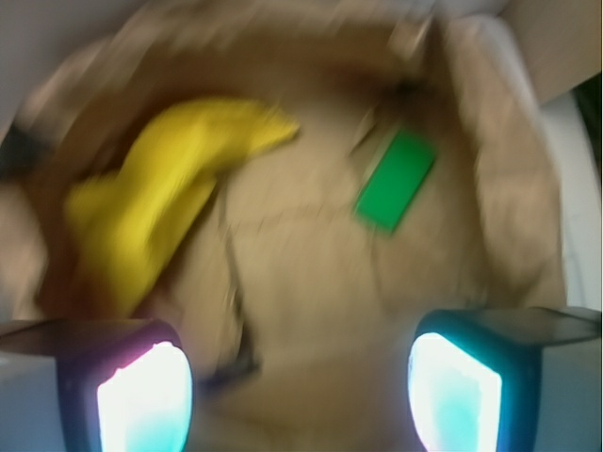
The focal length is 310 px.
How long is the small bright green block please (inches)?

2.7

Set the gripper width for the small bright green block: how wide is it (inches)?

1.2

